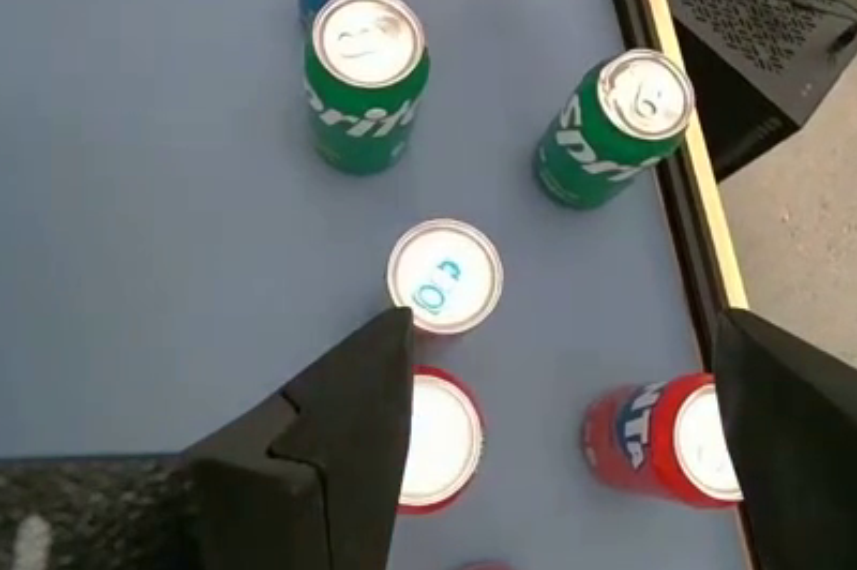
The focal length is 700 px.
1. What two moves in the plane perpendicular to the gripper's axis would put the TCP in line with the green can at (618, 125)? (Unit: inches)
1.9 inches to the right, 0.9 inches down.
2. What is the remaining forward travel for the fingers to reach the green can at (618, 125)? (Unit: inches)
10.3 inches.
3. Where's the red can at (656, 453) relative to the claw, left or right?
Right.
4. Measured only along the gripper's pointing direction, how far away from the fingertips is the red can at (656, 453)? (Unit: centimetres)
17.4 centimetres.
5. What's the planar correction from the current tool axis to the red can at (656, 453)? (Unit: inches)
2.4 inches to the right, 6.3 inches down.
